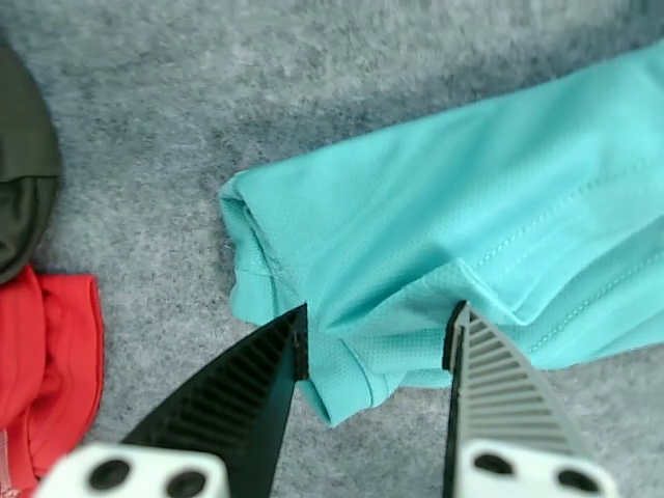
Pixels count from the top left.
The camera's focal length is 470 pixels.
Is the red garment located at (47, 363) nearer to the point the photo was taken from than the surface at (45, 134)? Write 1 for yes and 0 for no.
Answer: 0
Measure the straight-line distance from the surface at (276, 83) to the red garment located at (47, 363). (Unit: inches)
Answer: ~5.9 inches
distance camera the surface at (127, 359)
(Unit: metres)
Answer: ~0.207 metres
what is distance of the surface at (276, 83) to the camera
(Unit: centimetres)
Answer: ~16.4 centimetres
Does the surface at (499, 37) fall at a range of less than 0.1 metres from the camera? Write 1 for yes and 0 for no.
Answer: 0
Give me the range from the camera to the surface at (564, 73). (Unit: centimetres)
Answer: ~15.7 centimetres
